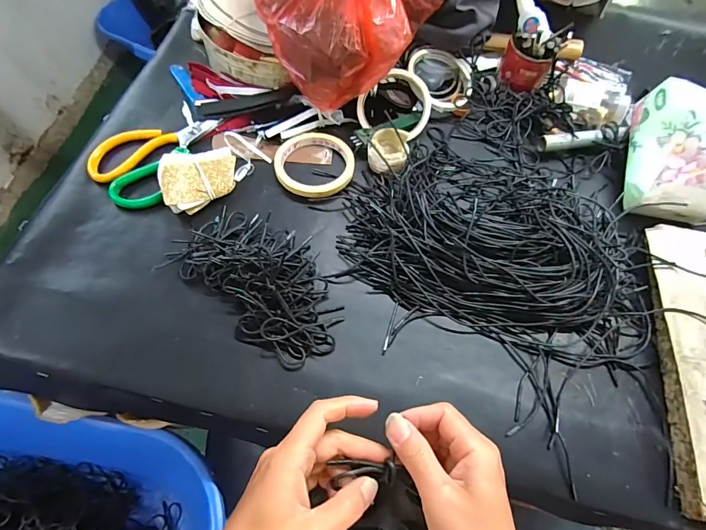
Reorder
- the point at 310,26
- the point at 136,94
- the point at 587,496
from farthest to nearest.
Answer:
the point at 136,94 > the point at 310,26 > the point at 587,496

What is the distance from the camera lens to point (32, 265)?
41.2cm

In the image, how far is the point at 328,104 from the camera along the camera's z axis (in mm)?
492

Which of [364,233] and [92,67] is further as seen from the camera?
[92,67]

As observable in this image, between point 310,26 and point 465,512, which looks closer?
point 465,512

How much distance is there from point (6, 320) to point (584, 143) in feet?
2.174

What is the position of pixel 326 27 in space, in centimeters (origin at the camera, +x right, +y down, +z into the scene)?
(-2.7, -24.5, 41.4)

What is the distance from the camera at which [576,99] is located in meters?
0.499

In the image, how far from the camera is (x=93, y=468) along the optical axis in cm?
52.2

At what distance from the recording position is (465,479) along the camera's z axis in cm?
23.7

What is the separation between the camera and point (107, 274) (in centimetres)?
41.8

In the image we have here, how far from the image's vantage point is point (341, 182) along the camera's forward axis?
18.30 inches

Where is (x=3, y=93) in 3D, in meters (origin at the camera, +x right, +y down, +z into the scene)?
(-1.003, -0.492, 1.187)

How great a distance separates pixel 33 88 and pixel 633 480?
1.705 m

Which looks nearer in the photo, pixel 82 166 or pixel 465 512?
pixel 465 512

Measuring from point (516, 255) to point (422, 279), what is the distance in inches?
4.31

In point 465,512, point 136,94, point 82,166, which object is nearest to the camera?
point 465,512

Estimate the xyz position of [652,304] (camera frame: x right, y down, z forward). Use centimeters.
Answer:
(32.7, 4.3, 41.4)

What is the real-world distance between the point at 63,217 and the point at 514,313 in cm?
49.2

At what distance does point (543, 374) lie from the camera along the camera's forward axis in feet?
1.261

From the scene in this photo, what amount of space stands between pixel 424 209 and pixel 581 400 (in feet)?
0.811

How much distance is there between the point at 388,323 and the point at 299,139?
0.258 m

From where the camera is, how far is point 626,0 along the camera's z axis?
0.594 metres
